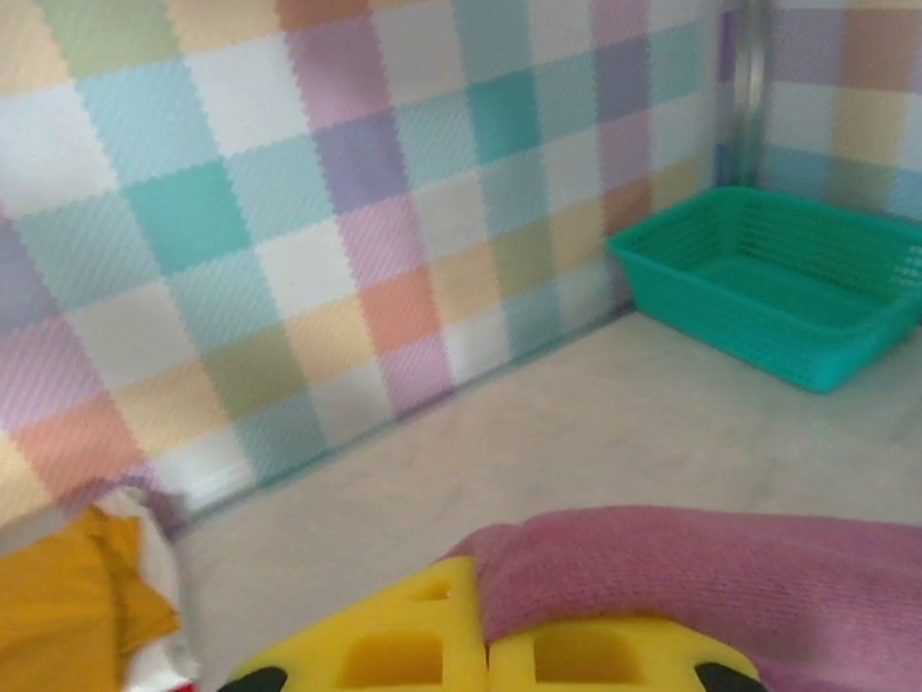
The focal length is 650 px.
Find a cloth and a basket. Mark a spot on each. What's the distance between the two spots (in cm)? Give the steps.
Cloth: at (881, 629), depth ~ 8.5 cm
Basket: at (800, 287), depth ~ 87.1 cm
Offset across the image ~ 39.2 cm
Depth offset = 87.1 - 8.5 = 78.6 cm
Distance = sqrt(offset across the image**2 + depth offset**2) = sqrt(39.2**2 + 78.6**2) = 87.8 cm
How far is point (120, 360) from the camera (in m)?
0.61
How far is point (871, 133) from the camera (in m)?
0.80
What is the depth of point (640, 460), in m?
0.66
